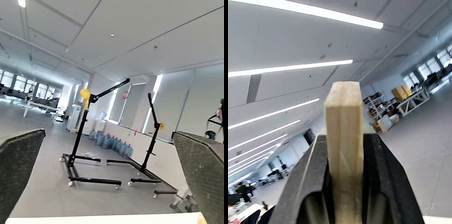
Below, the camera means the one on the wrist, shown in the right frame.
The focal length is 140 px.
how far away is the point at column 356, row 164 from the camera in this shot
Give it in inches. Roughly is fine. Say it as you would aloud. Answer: Two inches
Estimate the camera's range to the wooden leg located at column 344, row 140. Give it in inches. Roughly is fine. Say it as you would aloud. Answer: Two inches
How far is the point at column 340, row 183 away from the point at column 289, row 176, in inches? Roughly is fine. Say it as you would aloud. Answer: One inch
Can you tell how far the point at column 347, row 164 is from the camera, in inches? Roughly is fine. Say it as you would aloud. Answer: Two inches
